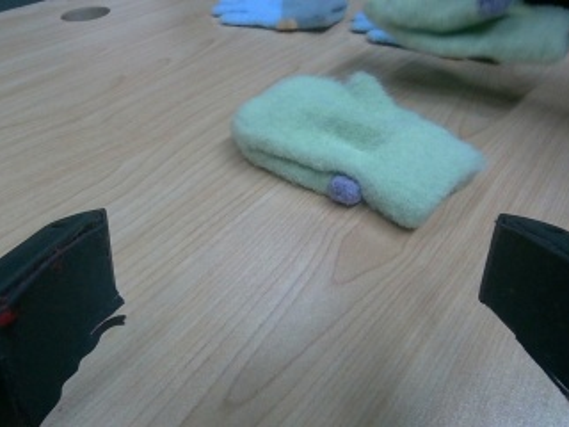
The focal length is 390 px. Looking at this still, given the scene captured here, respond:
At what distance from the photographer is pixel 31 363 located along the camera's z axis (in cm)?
6.1

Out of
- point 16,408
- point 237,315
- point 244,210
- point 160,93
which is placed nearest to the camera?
point 16,408

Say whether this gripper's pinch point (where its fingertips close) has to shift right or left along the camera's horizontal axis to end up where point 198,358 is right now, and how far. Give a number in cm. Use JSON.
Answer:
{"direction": "left", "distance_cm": 3.2}

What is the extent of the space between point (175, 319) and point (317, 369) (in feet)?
0.174

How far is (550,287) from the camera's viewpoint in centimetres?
7.4

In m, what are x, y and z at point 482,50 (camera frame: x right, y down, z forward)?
(0.119, -0.098, 0.238)

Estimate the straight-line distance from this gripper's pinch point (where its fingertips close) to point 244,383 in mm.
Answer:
50

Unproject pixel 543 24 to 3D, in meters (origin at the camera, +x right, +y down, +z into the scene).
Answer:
(0.144, -0.105, 0.222)

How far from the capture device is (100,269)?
0.081 m

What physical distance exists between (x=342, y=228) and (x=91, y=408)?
11.5 centimetres

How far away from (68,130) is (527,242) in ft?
0.789

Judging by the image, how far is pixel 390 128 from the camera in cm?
19.3

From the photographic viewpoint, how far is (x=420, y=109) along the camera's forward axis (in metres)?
0.248

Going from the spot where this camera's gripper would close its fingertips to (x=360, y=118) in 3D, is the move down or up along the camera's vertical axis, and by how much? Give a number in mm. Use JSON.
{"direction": "up", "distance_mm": 55}

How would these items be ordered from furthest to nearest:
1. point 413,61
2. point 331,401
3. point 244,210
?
1. point 413,61
2. point 244,210
3. point 331,401

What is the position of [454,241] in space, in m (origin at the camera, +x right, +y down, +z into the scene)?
(0.072, 0.012, 0.167)

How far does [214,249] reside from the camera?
0.529 feet

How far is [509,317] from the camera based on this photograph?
0.086 metres

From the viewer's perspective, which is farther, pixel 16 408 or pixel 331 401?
pixel 331 401

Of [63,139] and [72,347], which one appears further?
[63,139]

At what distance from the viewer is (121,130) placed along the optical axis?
0.748 feet

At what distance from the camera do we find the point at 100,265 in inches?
3.17

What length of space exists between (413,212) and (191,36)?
27.5 cm

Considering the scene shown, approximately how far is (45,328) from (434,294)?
0.129 metres

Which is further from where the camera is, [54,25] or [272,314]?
[54,25]

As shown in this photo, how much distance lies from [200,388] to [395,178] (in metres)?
0.114

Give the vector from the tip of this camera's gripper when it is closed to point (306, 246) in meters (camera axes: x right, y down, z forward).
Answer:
(0.006, 0.006, 0.050)
